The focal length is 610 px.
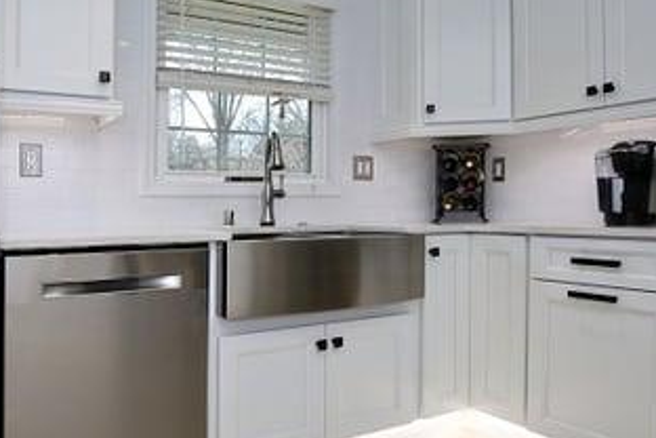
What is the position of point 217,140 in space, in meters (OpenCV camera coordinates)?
(-0.52, -0.37, 2.82)

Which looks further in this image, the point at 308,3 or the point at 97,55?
the point at 308,3

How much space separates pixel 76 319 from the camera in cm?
176

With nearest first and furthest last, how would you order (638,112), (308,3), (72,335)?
(72,335) → (638,112) → (308,3)

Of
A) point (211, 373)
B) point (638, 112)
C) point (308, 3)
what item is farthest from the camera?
point (308, 3)

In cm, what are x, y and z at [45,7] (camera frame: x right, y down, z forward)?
(-96, -72, 200)

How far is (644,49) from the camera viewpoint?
248 centimetres

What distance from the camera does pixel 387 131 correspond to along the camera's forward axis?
3145 mm

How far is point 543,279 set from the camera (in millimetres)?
2536

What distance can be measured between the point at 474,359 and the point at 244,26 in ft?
6.02

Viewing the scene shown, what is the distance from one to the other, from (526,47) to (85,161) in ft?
6.60

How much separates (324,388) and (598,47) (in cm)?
176

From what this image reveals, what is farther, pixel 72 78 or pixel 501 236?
pixel 501 236

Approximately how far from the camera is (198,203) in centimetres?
268

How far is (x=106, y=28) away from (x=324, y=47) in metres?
1.26

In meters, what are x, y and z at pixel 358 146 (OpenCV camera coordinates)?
(0.15, -0.37, 3.19)

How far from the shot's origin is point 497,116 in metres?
2.97

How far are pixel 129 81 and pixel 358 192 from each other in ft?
4.18

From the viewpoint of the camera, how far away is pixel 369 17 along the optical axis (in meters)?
3.23

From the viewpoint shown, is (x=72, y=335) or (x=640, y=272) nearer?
(x=72, y=335)

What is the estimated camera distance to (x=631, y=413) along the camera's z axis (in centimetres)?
225

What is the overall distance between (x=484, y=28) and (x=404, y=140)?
0.64 meters

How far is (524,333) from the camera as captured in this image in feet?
8.54
